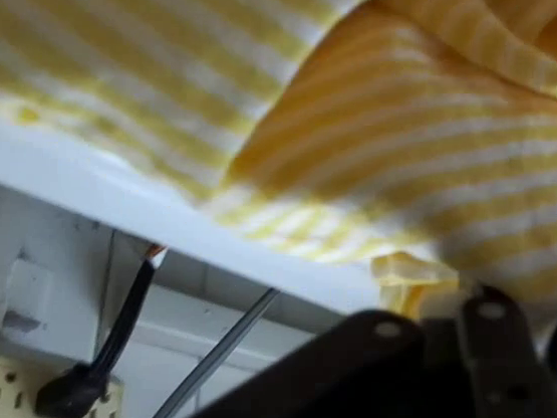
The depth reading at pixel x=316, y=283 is 43cm.
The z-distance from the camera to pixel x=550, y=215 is 13cm.
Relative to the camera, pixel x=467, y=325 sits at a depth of 12cm.
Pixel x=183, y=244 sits 39cm from the camera.
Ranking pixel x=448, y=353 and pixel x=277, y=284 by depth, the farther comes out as pixel x=277, y=284.
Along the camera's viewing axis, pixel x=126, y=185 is 36cm out.
